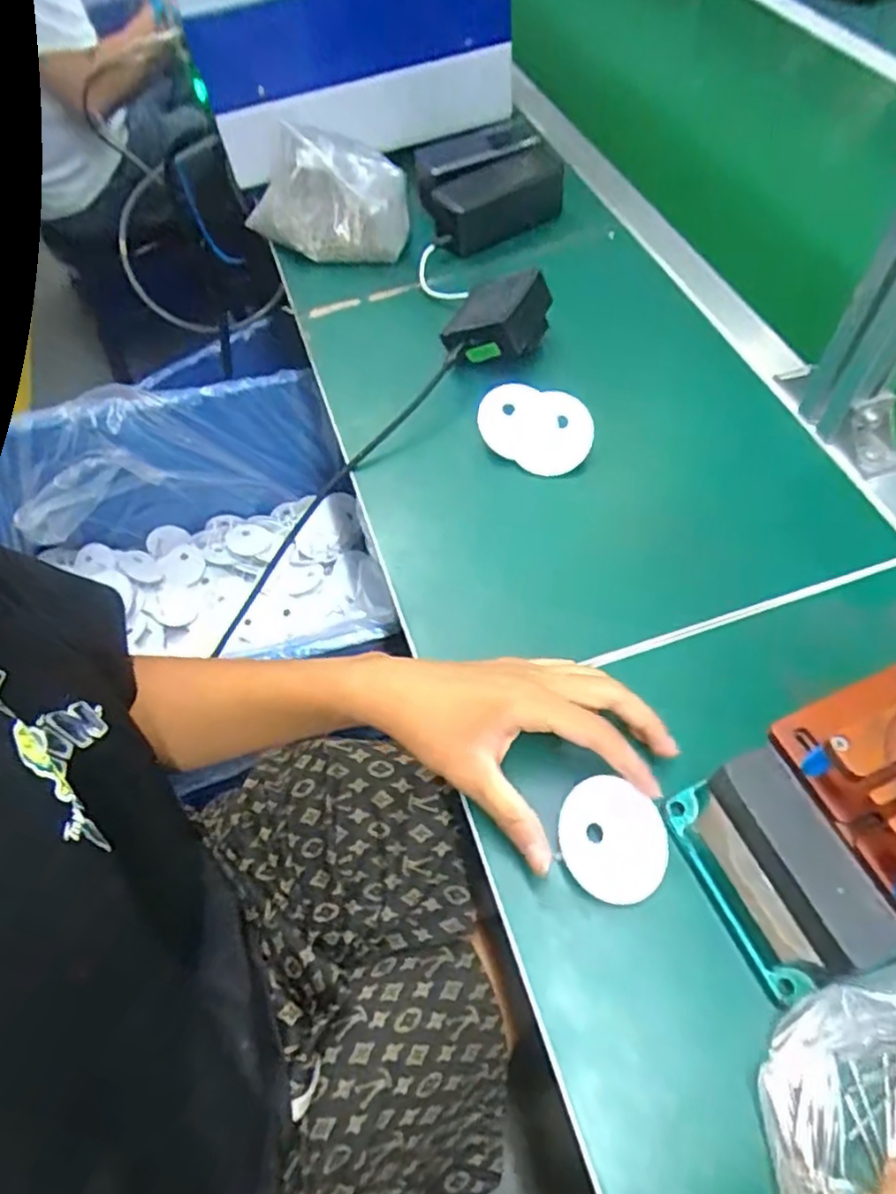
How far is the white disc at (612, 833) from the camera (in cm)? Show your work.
Endpoints: (614, 776), (615, 907)
Real span ≈ 6.9 cm
Span in the image = √((615 − 614)² + (907 − 776)²) = 131 px
Focal length ≈ 680 px
Distance from the camera = focal length × real span / span in the image = 680 × 6.9 / 131 = 35.8 cm
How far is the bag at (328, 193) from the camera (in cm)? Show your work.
Endpoints: (269, 180), (410, 226)
Real span ≈ 14.5 cm
Span in the image = √((410 − 269)² + (226 − 180)²) = 148 px
Distance from the camera = focal length × real span / span in the image = 680 × 14.5 / 148 = 66.6 cm
